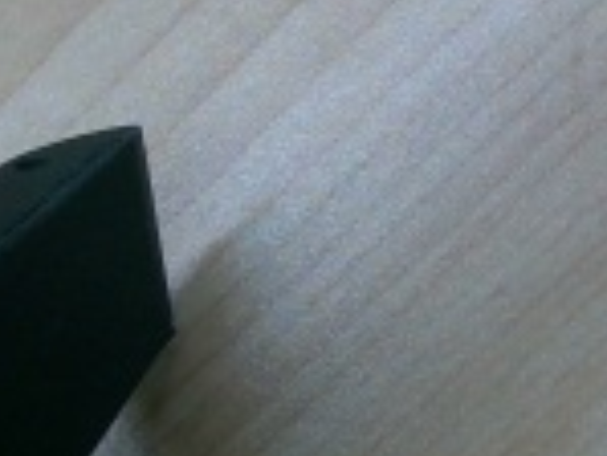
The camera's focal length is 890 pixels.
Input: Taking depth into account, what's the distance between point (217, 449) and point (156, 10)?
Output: My estimate is 5.5 cm.
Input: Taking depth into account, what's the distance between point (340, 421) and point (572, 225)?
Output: My estimate is 3.3 cm.
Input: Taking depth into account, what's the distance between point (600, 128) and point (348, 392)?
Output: My estimate is 4.1 cm.
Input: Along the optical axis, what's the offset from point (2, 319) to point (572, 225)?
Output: Point (572, 225) sits 2.7 cm further back.
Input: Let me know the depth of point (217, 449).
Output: The depth is 9.8 cm.
